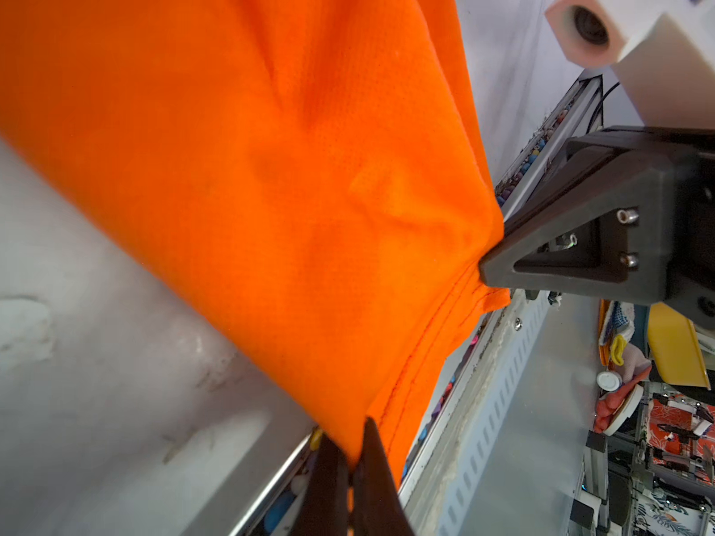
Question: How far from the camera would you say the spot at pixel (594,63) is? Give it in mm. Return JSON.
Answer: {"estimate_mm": 128}

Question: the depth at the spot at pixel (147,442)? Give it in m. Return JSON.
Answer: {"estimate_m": 0.075}

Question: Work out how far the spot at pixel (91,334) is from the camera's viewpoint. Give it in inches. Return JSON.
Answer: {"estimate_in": 2.6}

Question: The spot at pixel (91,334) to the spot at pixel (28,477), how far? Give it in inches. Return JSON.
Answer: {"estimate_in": 1.1}

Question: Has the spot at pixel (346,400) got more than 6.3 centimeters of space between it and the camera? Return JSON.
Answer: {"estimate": true}

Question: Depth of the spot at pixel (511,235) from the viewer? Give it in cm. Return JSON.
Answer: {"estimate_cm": 15.3}

